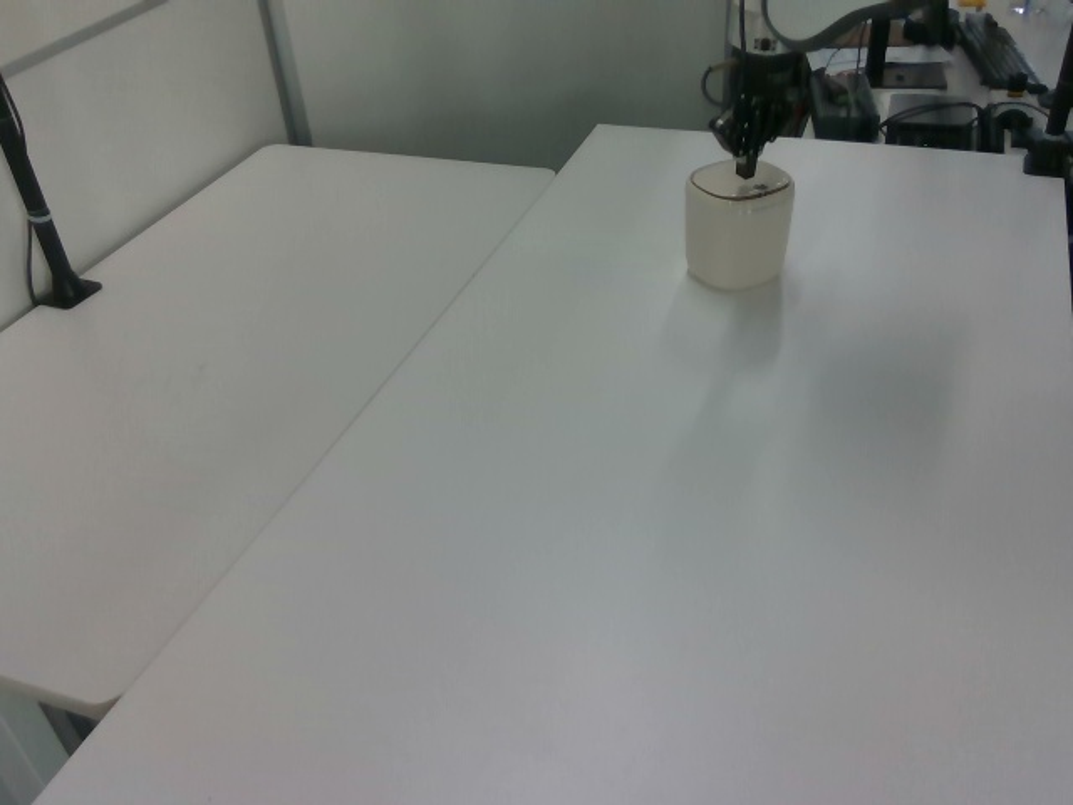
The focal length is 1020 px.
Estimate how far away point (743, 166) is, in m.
1.30
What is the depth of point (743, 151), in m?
1.28
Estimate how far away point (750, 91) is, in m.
1.21
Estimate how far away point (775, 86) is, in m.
1.20
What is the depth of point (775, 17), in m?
1.03
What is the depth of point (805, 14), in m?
1.01
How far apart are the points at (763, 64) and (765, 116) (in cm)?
8.9
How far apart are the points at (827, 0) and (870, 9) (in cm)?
4.2
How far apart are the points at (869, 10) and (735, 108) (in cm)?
25.8
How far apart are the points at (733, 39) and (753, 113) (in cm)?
9.5
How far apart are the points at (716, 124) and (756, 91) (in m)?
0.06
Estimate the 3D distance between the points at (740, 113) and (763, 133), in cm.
5.5
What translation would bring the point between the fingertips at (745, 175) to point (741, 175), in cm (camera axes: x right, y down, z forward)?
-0.7, 0.3, -1.5
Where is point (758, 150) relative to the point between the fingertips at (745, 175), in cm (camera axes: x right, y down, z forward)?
1.0, -2.4, -3.4
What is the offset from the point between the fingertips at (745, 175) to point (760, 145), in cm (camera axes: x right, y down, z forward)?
1.1, -3.0, -3.8
